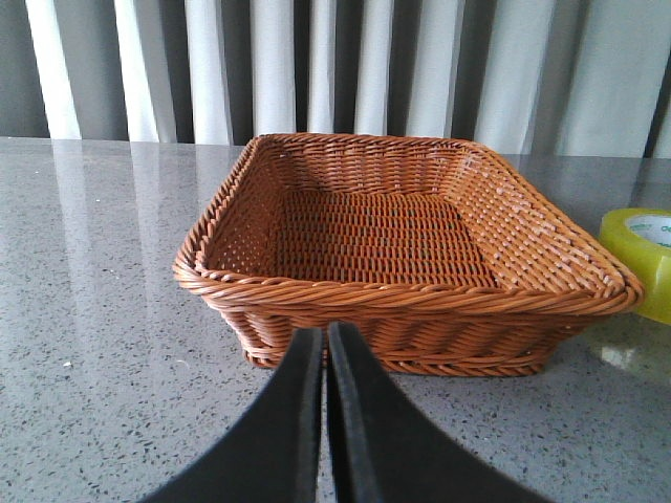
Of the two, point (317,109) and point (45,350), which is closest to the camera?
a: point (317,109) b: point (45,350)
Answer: b
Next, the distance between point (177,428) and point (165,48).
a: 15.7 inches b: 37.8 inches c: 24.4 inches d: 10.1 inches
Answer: c
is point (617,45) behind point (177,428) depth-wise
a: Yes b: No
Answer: a
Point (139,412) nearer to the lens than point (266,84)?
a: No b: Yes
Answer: b
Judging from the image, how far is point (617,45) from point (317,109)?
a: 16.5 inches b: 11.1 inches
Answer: a
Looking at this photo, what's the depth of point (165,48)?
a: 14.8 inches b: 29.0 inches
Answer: b
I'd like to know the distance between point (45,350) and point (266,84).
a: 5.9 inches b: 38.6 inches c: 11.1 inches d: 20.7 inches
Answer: d
